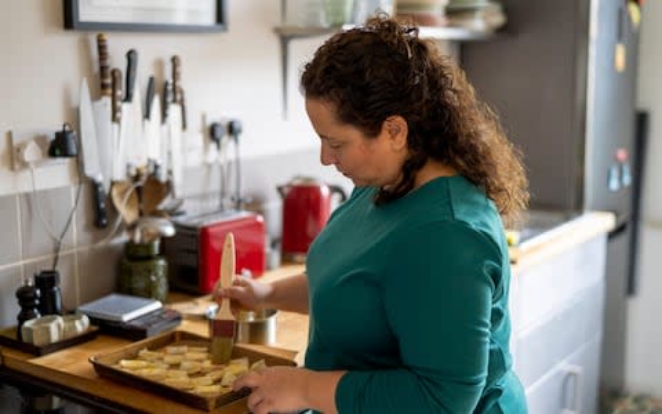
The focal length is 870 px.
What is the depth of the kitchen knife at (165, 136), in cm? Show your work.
Edge pixels: (165, 81), (165, 180)
Actual span across the line of sight ≈ 24.3 cm
Span in pixels = 180 − 81 = 99 px
Distance = focal length × actual span ÷ span in pixels = 870 × 24.3 ÷ 99 = 213.5 cm
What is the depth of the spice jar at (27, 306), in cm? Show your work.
Edge pixels: (20, 286), (21, 340)
Actual span across the line of sight ≈ 10.8 cm
Span in pixels = √((21 − 20)² + (340 − 286)²) = 54 px
Distance = focal length × actual span ÷ span in pixels = 870 × 10.8 ÷ 54 = 174.0 cm
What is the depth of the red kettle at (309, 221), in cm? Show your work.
Edge pixels: (298, 175), (298, 262)
Actual span across the line of sight ≈ 24.0 cm
Span in pixels = 262 − 175 = 87 px
Distance = focal length × actual span ÷ span in pixels = 870 × 24.0 ÷ 87 = 240.0 cm
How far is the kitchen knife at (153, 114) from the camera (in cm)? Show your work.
Edge pixels: (152, 75), (152, 164)
Actual span across the line of sight ≈ 21.3 cm
Span in pixels = 164 − 75 = 89 px
Distance = focal length × actual span ÷ span in pixels = 870 × 21.3 ÷ 89 = 208.2 cm
